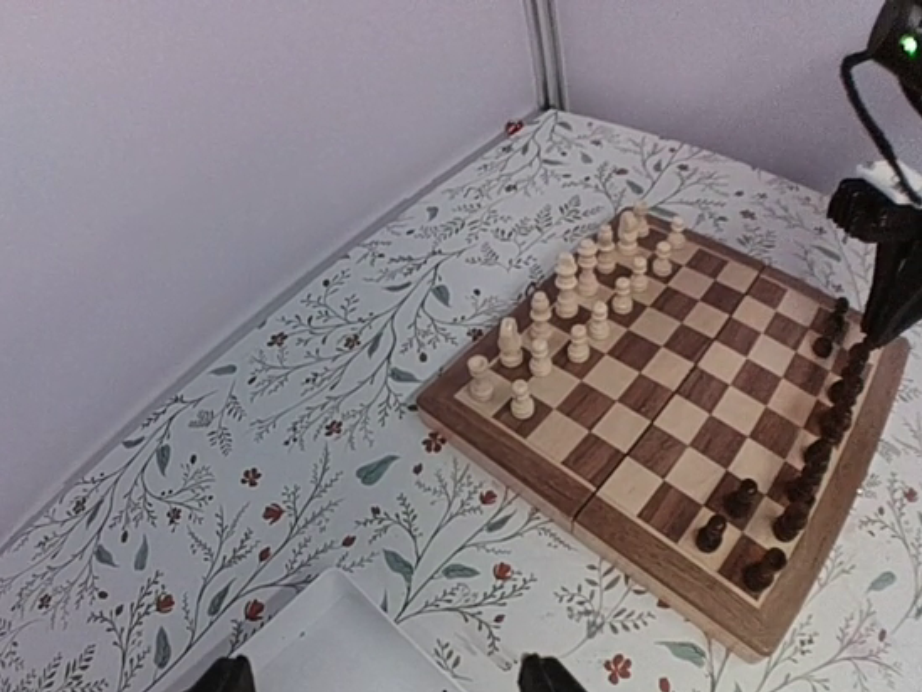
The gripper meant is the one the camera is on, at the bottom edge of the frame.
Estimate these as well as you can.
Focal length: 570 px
1. Approach-axis distance from fingertips to the board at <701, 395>, please. I need it in metres. Tell me briefly.
It's 0.248m.
2. Quick one: fingertip distance to the dark pawn at <709, 538> (metres)? Tell me briefly.
The gap is 0.255m.
3. Is the board leftward or rightward of the gripper? Tell me briefly.
Hmm, right.
